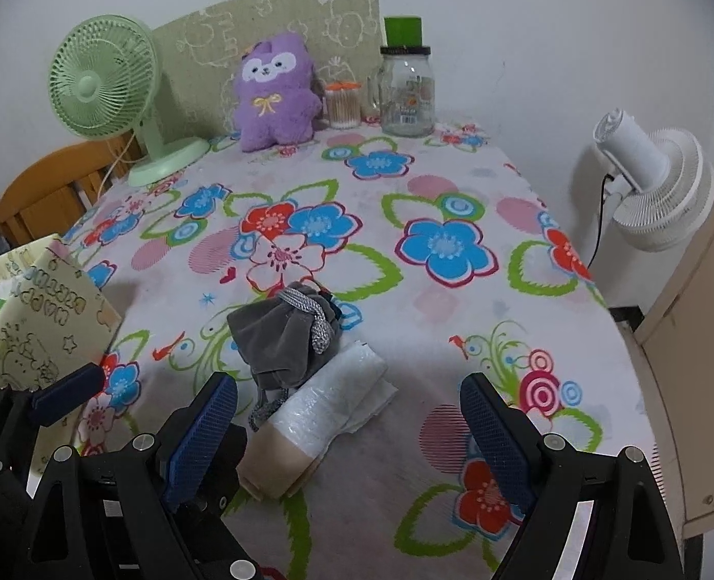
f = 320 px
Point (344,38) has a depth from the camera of 42 cm.
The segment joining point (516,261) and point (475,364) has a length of 10 cm.
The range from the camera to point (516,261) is 23 cm.
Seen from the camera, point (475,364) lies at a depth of 17 cm.
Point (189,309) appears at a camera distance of 22 cm.
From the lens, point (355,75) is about 47 cm away.
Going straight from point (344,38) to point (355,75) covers 8 cm.
